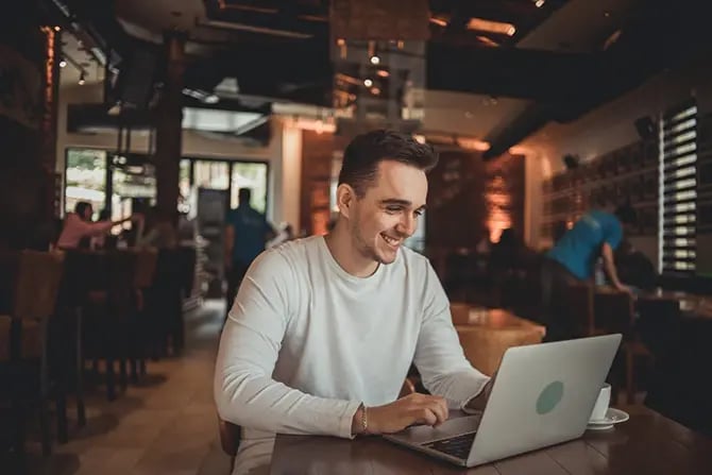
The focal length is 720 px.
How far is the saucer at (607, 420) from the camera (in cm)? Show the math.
Edge pixels: (587, 428), (625, 411)
Actual size ≈ 8.5 cm
Size in pixels = √((625 - 587)² + (428 - 411)²) = 42 px
Distance = focal length × actual size / size in pixels = 720 × 8.5 / 42 = 145.7 cm
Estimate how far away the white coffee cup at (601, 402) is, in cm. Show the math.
Edge pixels: (608, 383), (595, 421)
Actual size ≈ 8.0 cm
Size in pixels = √((608 - 595)² + (421 - 383)²) = 40 px
Distance = focal length × actual size / size in pixels = 720 × 8.0 / 40 = 144.0 cm
